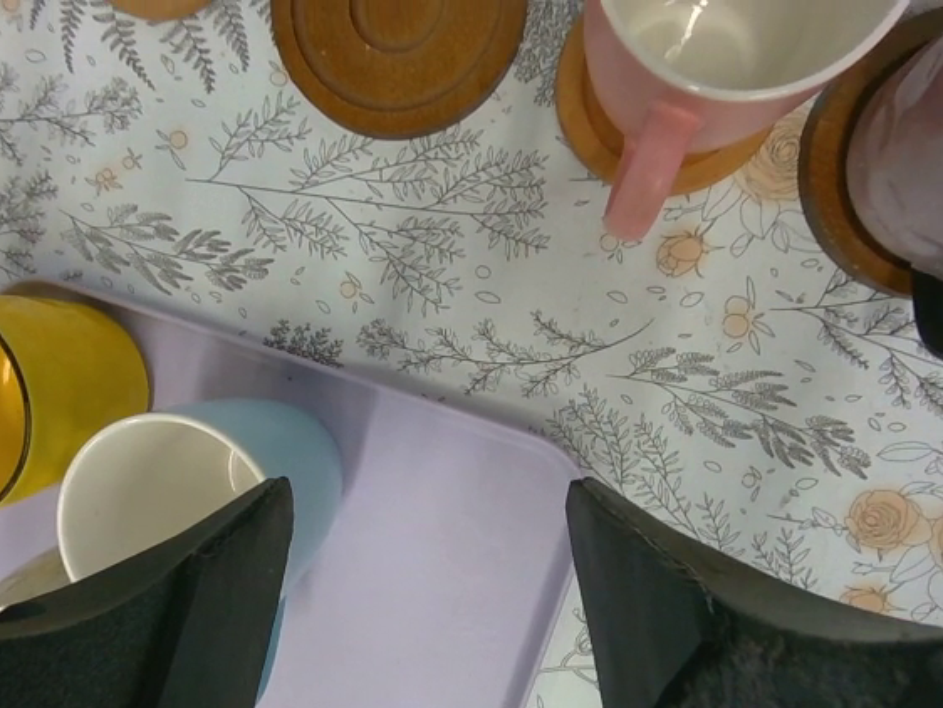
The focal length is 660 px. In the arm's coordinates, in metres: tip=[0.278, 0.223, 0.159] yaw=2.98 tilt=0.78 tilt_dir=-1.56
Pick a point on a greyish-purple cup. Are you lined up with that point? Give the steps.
Greyish-purple cup: pixel (916, 141)
Spot straight below the gripper: (489, 415)
Gap right in the image ≈ 0.136 m
Gap up in the image ≈ 0.094 m
Image right, in the arm's axes = (cos(yaw), sin(yaw)) = (cos(2.98), sin(2.98)) = (-0.987, 0.161)
Image up, in the arm's axes = (-sin(yaw), cos(yaw)) = (-0.161, -0.987)
Move = gap right * image right + gap up * image up = 0.136 * (-0.987, 0.161) + 0.094 * (-0.161, -0.987) = (-0.149, -0.071) m
Goal = tip + move = (0.278, 0.223) + (-0.149, -0.071) = (0.129, 0.152) m
Distance to move = sqrt((-0.149)^2 + (-0.071)^2) = 0.165 m
Lined up (within 0.02 m)? 0.165 >= 0.02, so no
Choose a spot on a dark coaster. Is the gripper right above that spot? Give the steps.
Dark coaster: pixel (826, 183)
Spot straight below the gripper: (489, 415)
Gap right in the image ≈ 0.132 m
Gap up in the image ≈ 0.094 m
Image right, in the arm's axes = (cos(yaw), sin(yaw)) = (cos(2.98), sin(2.98)) = (-0.987, 0.161)
Image up, in the arm's axes = (-sin(yaw), cos(yaw)) = (-0.161, -0.987)
Move = gap right * image right + gap up * image up = 0.132 * (-0.987, 0.161) + 0.094 * (-0.161, -0.987) = (-0.145, -0.072) m
Goal = tip + move = (0.278, 0.223) + (-0.145, -0.072) = (0.133, 0.151) m
Distance to move = sqrt((-0.145)^2 + (-0.072)^2) = 0.162 m
Lined up (within 0.02 m)? 0.162 >= 0.02, so no
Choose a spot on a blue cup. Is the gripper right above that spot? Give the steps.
Blue cup: pixel (183, 489)
Spot straight below the gripper: (489, 415)
Gap right in the image ≈ -0.123 m
Gap up in the image ≈ -0.028 m
Image right, in the arm's axes = (cos(yaw), sin(yaw)) = (cos(2.98), sin(2.98)) = (-0.987, 0.161)
Image up, in the arm's axes = (-sin(yaw), cos(yaw)) = (-0.161, -0.987)
Move = gap right * image right + gap up * image up = -0.123 * (-0.987, 0.161) + (-0.028) * (-0.161, -0.987) = (0.126, 0.008) m
Goal = tip + move = (0.278, 0.223) + (0.126, 0.008) = (0.404, 0.231) m
Distance to move = sqrt(0.126^2 + 0.008^2) = 0.126 m
Lined up (within 0.02 m)? 0.126 >= 0.02, so no
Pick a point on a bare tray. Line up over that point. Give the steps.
Bare tray: pixel (443, 586)
Spot straight below the gripper: (489, 415)
Gap right in the image ≈ -0.021 m
Gap up in the image ≈ -0.082 m
Image right, in the arm's axes = (cos(yaw), sin(yaw)) = (cos(2.98), sin(2.98)) = (-0.987, 0.161)
Image up, in the arm's axes = (-sin(yaw), cos(yaw)) = (-0.161, -0.987)
Move = gap right * image right + gap up * image up = -0.021 * (-0.987, 0.161) + (-0.082) * (-0.161, -0.987) = (0.034, 0.078) m
Goal = tip + move = (0.278, 0.223) + (0.034, 0.078) = (0.312, 0.301) m
Distance to move = sqrt(0.034^2 + 0.078^2) = 0.085 m
Lined up already (within 0.02 m)? 0.085 >= 0.02, so no
